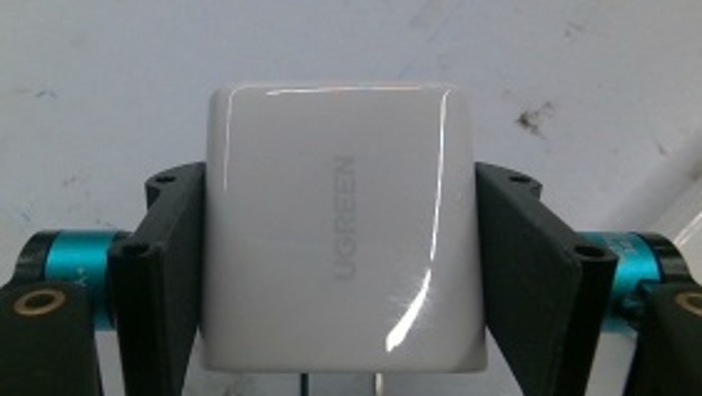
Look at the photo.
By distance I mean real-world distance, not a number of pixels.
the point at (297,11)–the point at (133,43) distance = 2.3 inches
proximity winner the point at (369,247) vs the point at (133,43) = the point at (369,247)
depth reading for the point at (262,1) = 7.3 inches
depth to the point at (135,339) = 2.8 inches
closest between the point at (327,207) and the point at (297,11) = the point at (327,207)
